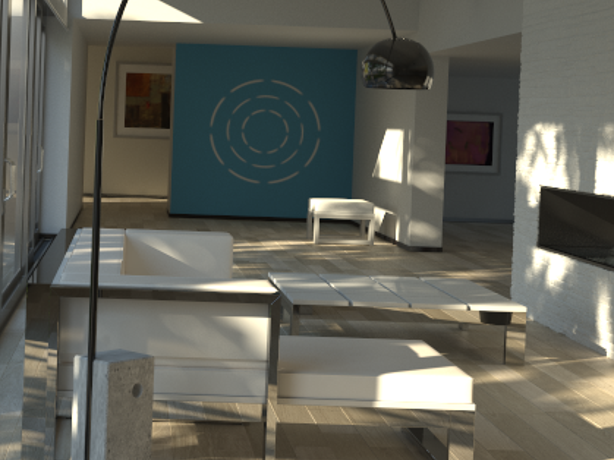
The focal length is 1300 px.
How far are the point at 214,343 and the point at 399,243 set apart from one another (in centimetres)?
929

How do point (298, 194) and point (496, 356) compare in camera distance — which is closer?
point (496, 356)

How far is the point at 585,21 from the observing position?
789 centimetres

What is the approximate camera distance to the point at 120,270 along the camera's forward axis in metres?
4.80

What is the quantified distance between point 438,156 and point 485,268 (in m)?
1.70

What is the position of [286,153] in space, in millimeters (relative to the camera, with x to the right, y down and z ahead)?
(-261, -969, 16422)

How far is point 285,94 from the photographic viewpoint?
16.4m

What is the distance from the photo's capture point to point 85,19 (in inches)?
502

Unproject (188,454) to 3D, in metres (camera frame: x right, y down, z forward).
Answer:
(-0.43, 0.82, 4.76)

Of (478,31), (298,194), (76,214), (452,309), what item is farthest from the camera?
(298,194)

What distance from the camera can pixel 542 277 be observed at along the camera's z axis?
8578 mm

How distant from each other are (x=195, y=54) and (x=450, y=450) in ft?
39.6

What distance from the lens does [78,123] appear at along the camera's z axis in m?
14.9

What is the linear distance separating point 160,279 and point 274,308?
45 centimetres

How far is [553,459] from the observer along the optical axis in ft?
16.6

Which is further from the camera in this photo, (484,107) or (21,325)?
(484,107)

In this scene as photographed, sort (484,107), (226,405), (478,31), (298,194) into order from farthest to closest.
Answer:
(484,107), (298,194), (478,31), (226,405)

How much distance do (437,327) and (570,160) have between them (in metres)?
1.30

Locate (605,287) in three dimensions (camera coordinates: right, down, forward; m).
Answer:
(1.64, 0.31, 7.52)

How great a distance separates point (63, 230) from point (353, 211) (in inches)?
291

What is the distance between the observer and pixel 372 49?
5082 mm

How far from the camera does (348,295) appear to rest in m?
7.13

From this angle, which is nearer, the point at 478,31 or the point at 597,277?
the point at 597,277
